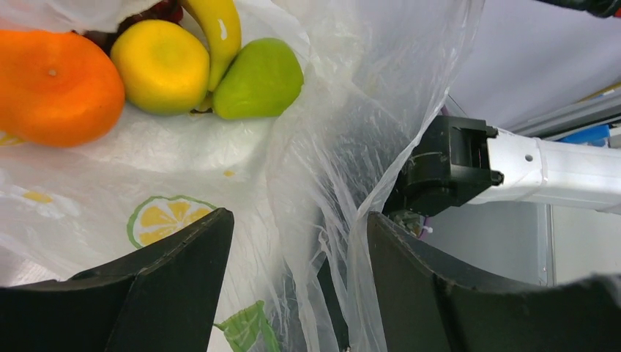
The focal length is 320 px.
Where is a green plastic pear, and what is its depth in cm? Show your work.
Location: (259, 87)
Edge pixels: (239, 118), (287, 44)
Size in the image = sqrt((287 - 239)**2 + (118 - 44)**2) = 88 px
Actual size ~ 8.2 cm
Distance = focal length * actual size / size in the image = 320 * 8.2 / 88 = 29.8 cm
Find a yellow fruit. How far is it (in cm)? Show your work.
Location: (160, 56)
Edge pixels: (160, 20), (160, 114)
Size in the image = 114 - 20 = 94 px
Actual size ~ 7.1 cm
Distance = focal length * actual size / size in the image = 320 * 7.1 / 94 = 24.2 cm
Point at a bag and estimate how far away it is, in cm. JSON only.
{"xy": [124, 188], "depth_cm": 23.6}
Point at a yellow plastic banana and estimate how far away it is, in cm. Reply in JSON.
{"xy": [218, 23], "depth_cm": 26.7}
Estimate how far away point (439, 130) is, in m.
0.287
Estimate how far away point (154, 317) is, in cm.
7.7
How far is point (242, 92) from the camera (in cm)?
28.9
